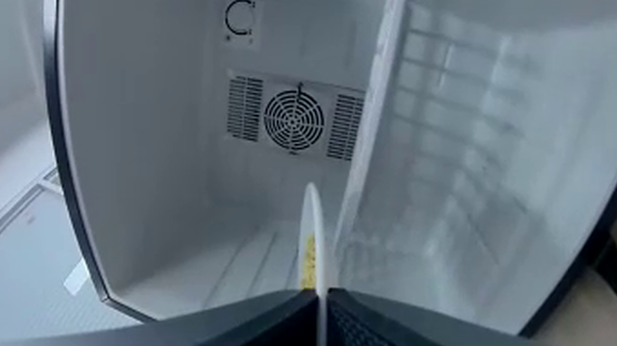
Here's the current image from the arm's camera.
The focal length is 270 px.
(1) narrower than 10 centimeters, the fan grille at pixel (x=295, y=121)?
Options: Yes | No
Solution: Yes
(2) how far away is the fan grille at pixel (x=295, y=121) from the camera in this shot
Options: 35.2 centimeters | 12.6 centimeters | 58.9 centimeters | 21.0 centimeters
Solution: 35.2 centimeters
